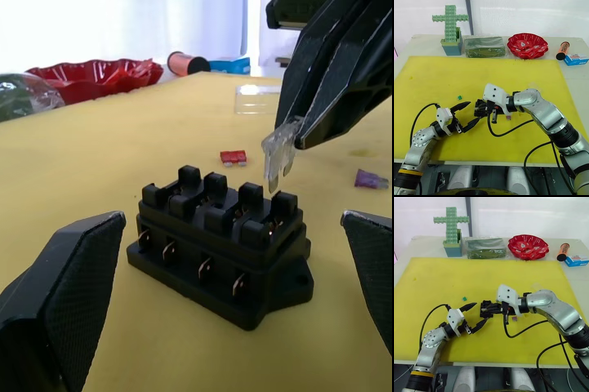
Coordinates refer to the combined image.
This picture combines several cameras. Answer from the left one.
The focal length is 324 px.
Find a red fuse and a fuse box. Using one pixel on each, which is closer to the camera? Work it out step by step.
Red fuse: at (232, 158), depth ≈ 23.6 cm
Fuse box: at (220, 252), depth ≈ 11.9 cm
Depths: 11.9 < 23.6
Answer: fuse box
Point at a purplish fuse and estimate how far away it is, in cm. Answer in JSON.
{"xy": [371, 179], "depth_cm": 20.4}
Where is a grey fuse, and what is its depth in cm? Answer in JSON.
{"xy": [279, 153], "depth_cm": 9.9}
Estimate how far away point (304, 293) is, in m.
0.120
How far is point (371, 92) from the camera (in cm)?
9.5
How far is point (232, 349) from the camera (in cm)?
10.8
